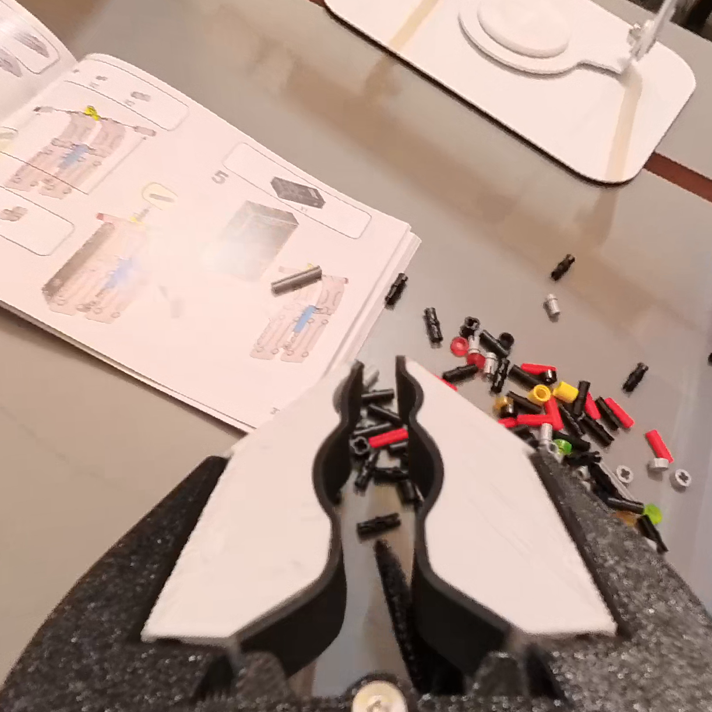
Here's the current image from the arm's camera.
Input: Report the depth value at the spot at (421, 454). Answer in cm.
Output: 10.1 centimetres.
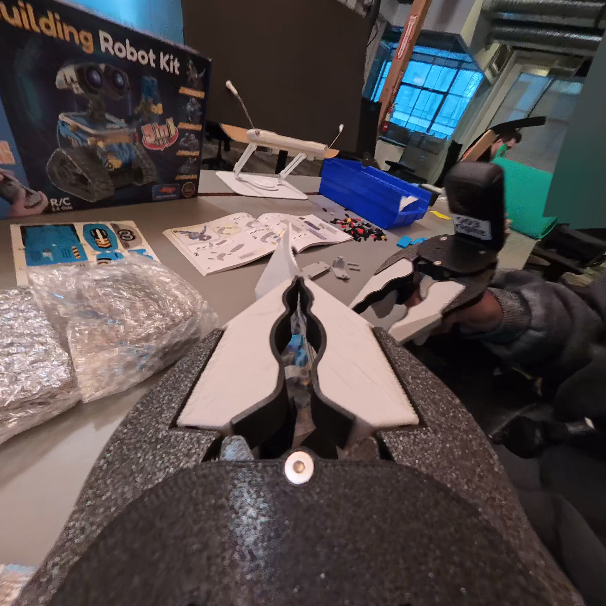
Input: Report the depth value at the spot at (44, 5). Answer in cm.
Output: 25.0 centimetres.
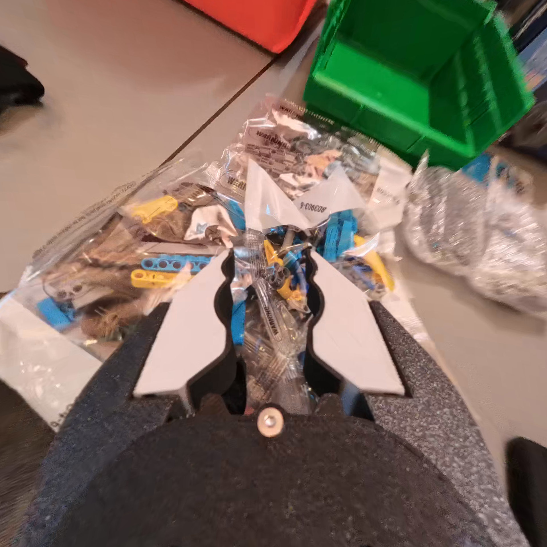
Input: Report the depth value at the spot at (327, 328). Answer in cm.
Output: 8.0 centimetres.
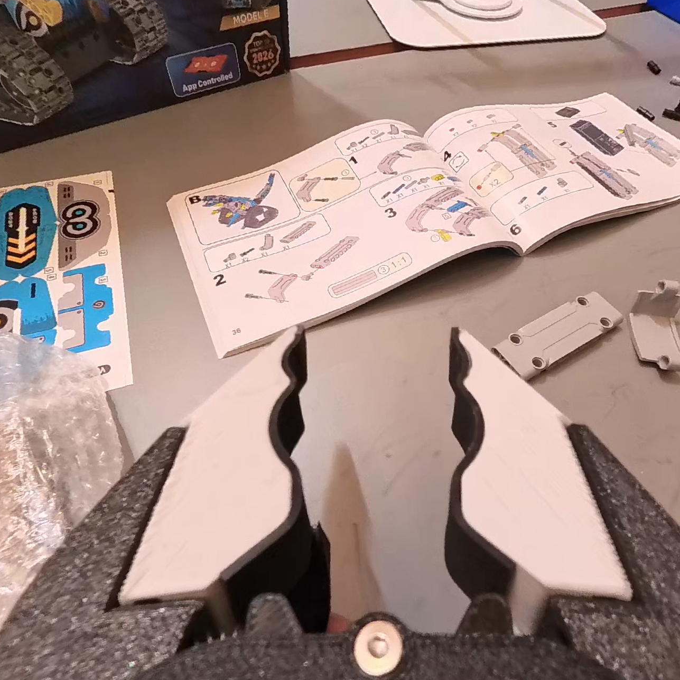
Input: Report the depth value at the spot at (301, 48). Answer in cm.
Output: 40.5 centimetres.
